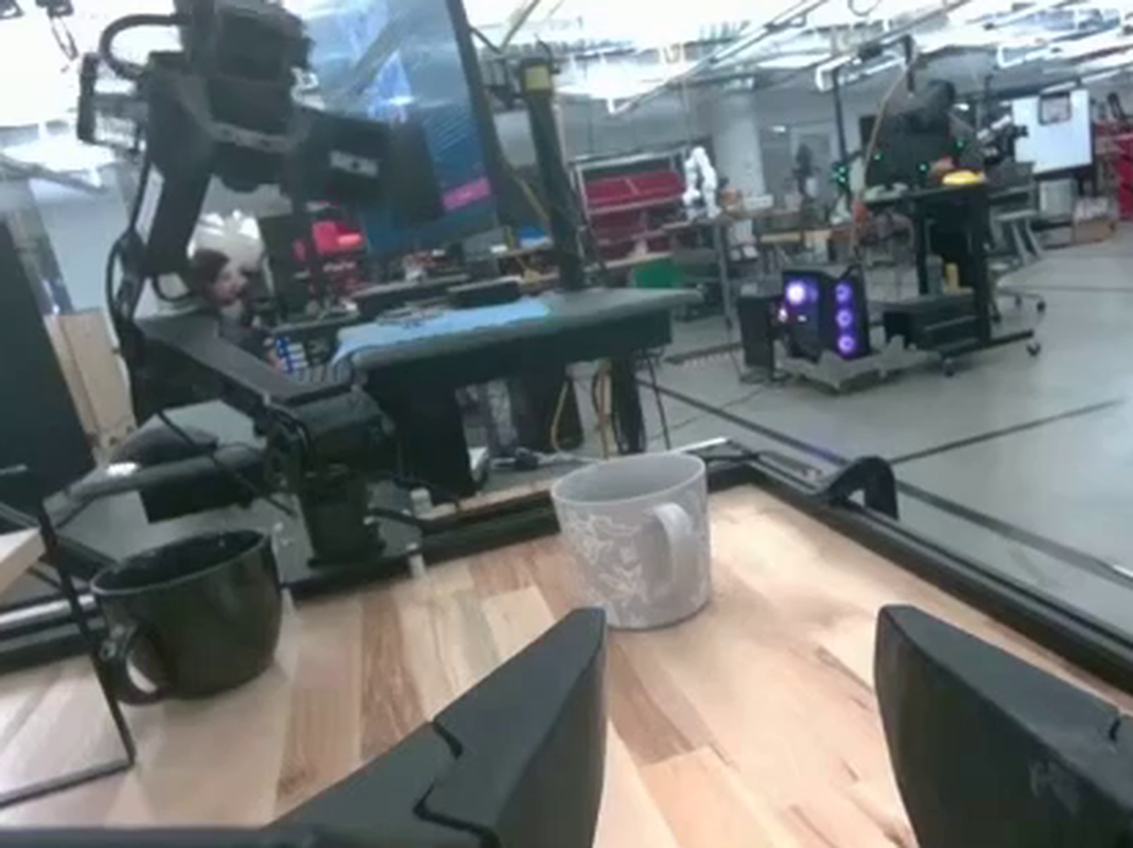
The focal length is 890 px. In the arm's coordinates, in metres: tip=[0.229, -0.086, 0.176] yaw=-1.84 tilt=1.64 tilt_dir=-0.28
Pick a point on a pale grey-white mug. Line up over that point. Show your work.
Pale grey-white mug: pixel (632, 503)
Where the gripper would land: below the picture
Gap right in the picture ≈ -0.036 m
Gap up in the picture ≈ 0.417 m
Picture right, in the arm's axes = (cos(yaw), sin(yaw)) = (cos(-1.84), sin(-1.84)) = (-0.266, -0.964)
Picture up, in the arm's axes = (-sin(yaw), cos(yaw)) = (0.964, -0.266)
Move = gap right × picture right + gap up × picture up = -0.036 × (-0.266, -0.964) + 0.417 × (0.964, -0.266) = (0.412, -0.076) m
Goal = tip + move = (0.229, -0.086) + (0.412, -0.076) = (0.641, -0.162) m
Length of the move = √(0.412² + (-0.076)²) = 0.419 m
Lined up already (within 0.02 m)? 0.419 ≥ 0.02, so no
